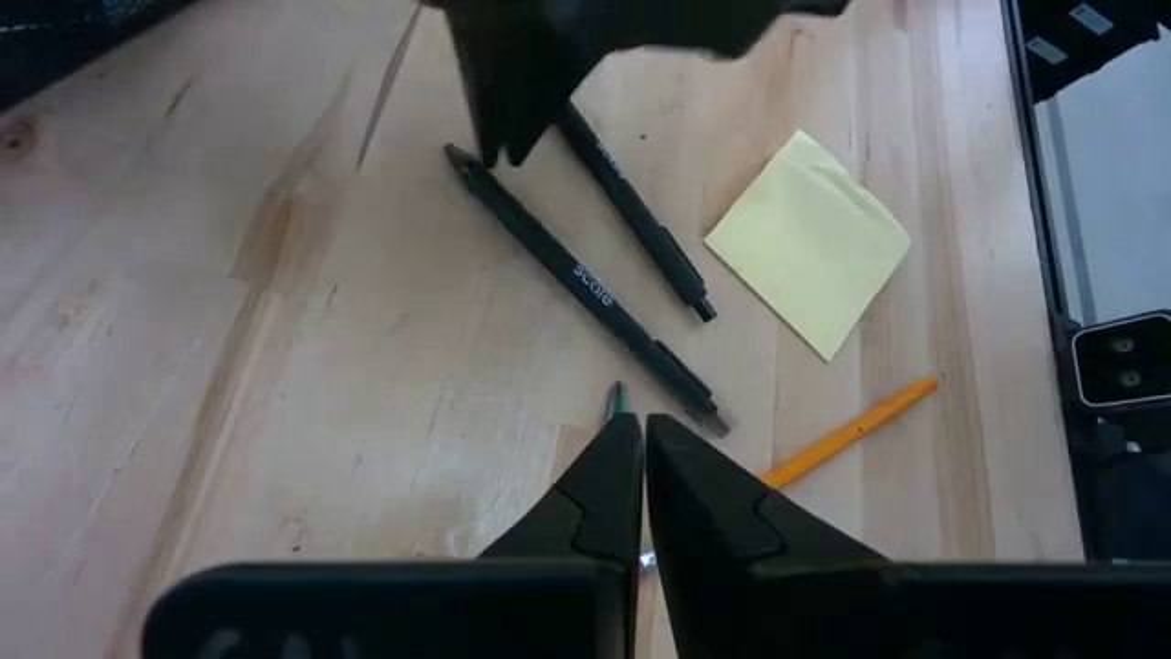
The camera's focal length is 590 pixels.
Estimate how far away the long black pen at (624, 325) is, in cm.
21.9
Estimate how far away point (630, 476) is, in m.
0.077
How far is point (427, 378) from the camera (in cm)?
18.9
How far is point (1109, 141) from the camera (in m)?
2.303
